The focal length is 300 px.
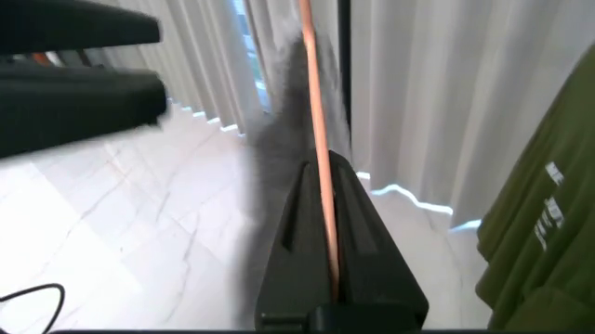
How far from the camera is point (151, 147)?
7.038ft

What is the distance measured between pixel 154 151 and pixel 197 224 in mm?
847

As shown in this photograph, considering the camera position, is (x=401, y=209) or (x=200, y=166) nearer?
(x=401, y=209)

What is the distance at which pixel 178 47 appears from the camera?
2039 mm

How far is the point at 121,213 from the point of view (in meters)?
1.642

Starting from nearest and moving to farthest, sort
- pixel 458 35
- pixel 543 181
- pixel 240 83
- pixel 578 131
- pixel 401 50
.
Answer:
1. pixel 578 131
2. pixel 543 181
3. pixel 458 35
4. pixel 401 50
5. pixel 240 83

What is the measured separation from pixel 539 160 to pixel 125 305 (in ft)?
4.714

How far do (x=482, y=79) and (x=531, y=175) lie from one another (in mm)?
661

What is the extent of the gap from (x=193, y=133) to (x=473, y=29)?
1.876 m

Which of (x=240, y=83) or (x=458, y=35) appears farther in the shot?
(x=240, y=83)

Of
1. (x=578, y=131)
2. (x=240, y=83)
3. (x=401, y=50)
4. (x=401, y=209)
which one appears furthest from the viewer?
(x=240, y=83)

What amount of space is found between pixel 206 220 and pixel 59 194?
1.043 metres

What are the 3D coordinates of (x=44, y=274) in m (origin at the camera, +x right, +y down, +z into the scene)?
(-1.171, 0.495, 1.364)

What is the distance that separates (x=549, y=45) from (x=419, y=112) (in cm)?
45.4

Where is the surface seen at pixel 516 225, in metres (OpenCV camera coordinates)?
(0.352, 0.093, 0.473)

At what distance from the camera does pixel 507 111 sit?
3.149 ft

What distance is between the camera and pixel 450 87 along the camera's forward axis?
3.448ft

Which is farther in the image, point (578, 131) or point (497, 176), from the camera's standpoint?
point (497, 176)

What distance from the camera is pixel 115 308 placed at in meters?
1.210

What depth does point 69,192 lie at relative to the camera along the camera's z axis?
1.831 metres

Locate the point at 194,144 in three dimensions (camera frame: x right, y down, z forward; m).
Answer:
(-0.718, -0.166, 2.113)

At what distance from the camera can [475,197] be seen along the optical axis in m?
1.197

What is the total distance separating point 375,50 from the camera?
116.0 centimetres
